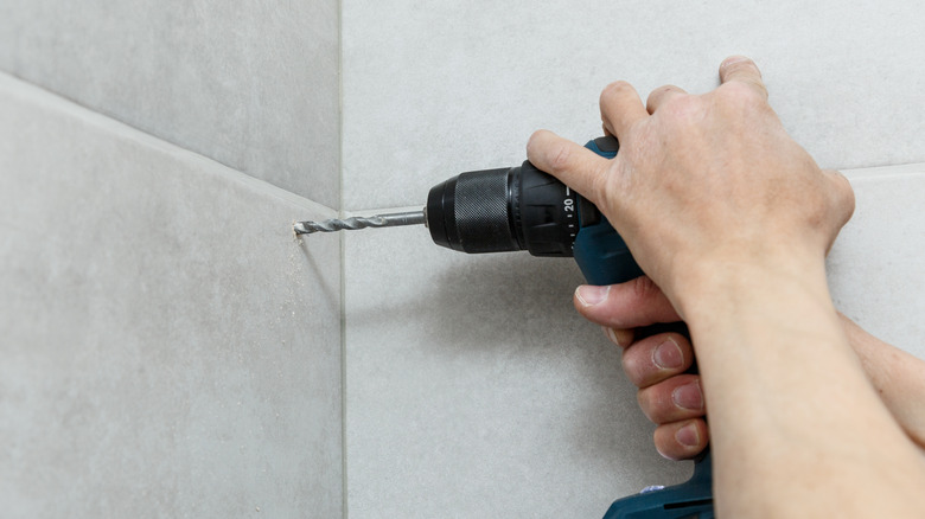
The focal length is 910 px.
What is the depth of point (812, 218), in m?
0.35
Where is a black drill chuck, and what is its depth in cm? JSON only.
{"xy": [506, 212], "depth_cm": 43.0}
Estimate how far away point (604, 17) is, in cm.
50.4
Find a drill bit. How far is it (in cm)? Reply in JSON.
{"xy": [362, 223], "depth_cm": 47.1}
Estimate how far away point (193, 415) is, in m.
0.38
